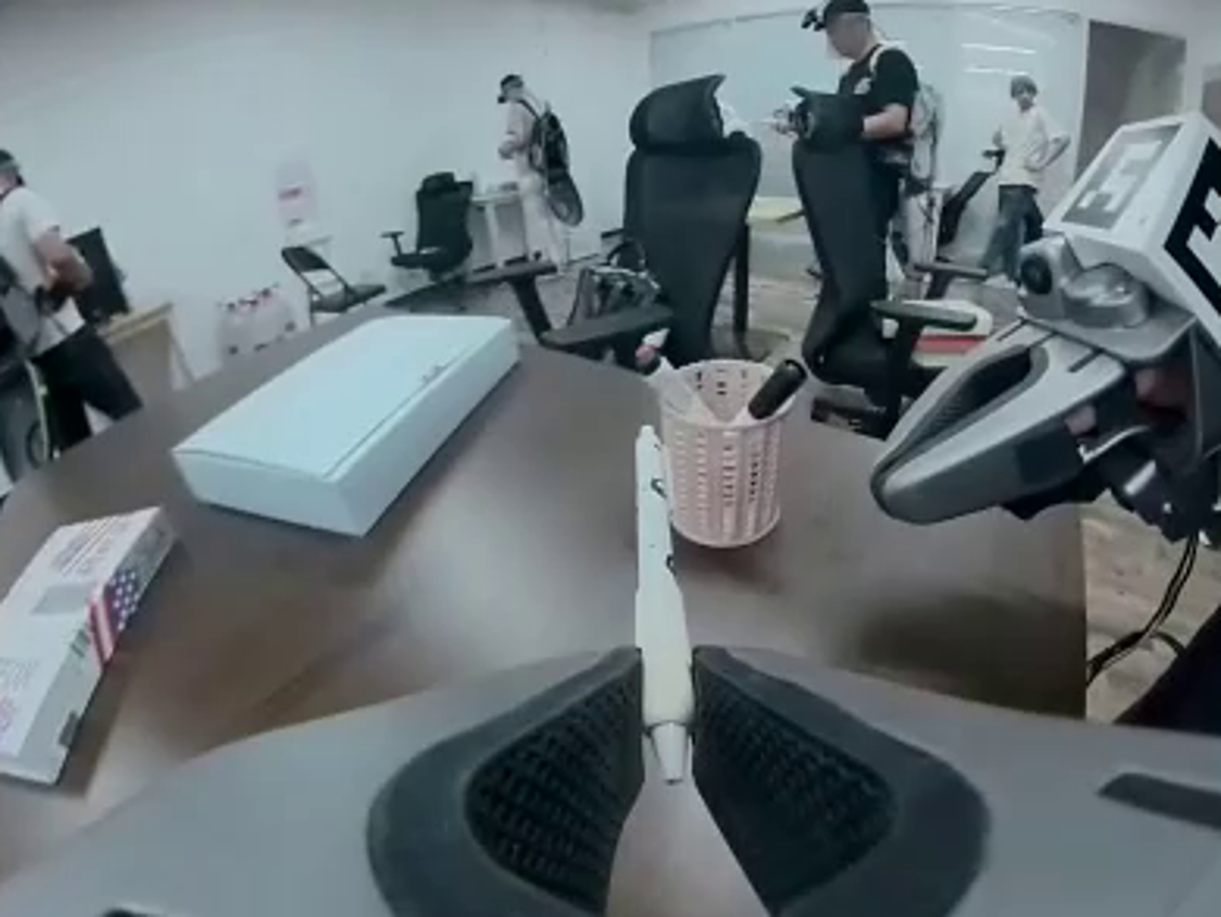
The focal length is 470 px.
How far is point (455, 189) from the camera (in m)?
3.353
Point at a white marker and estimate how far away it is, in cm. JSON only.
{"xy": [655, 605], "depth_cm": 12.9}
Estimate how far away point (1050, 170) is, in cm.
292.7
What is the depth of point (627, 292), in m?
1.099
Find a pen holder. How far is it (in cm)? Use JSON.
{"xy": [718, 467], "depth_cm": 28.2}
